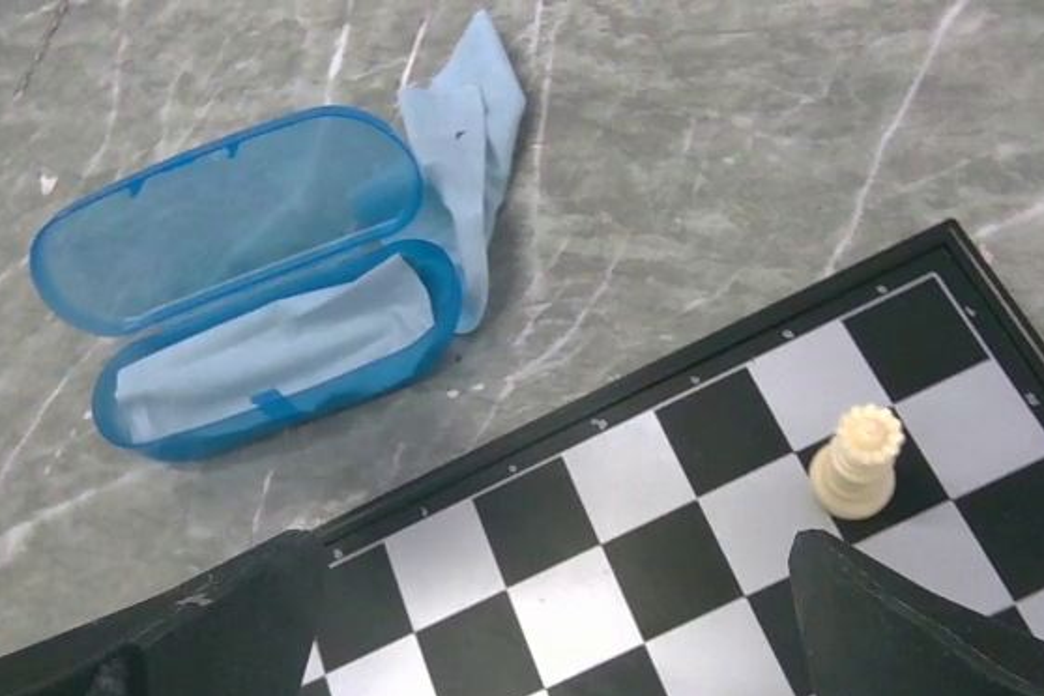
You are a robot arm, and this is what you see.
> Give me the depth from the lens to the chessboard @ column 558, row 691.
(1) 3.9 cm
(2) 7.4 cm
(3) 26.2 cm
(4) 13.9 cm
3
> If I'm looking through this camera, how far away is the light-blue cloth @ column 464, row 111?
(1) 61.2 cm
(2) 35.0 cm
2
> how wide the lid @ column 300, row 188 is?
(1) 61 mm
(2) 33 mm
1
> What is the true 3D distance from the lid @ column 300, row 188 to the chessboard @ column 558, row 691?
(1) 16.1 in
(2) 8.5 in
2
